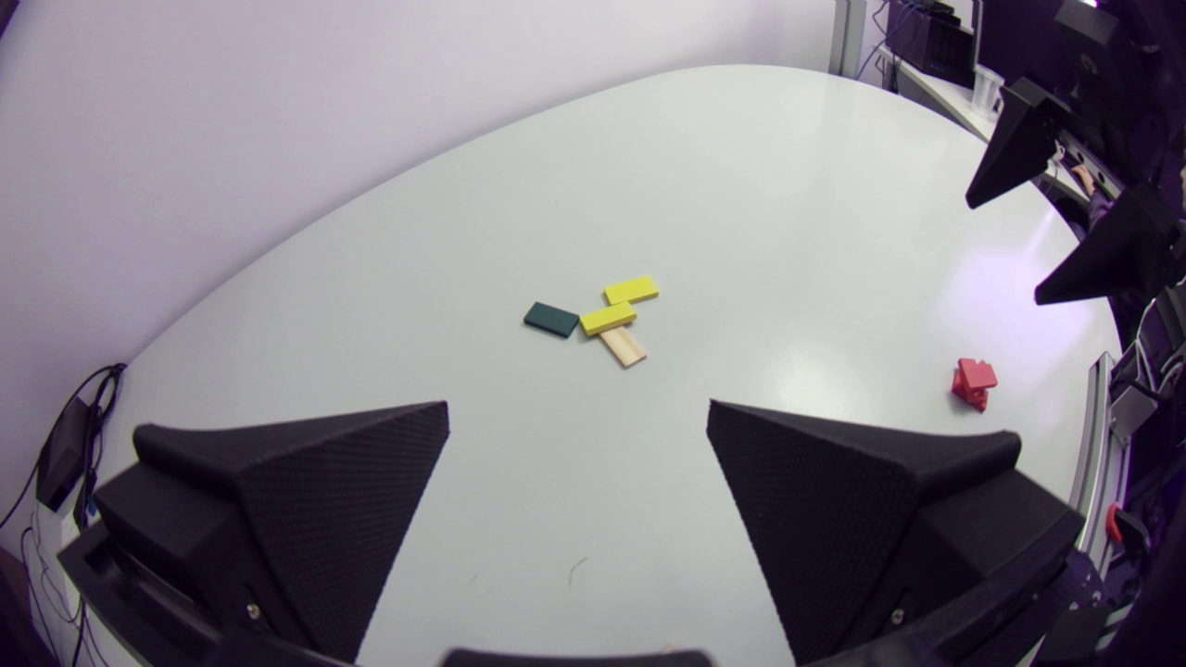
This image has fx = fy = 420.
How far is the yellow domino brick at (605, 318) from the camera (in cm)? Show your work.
Actual span ≈ 4.2 cm
Opposite edges: (583, 327), (632, 308)
Apparent span = sqrt((632 - 583)^2 + (327 - 308)^2) = 53 px
Depth = focal length * actual span / apparent span = 420 * 4.2 / 53 = 33.3 cm
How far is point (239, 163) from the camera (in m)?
0.413
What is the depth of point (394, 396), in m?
0.314
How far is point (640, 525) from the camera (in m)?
0.230
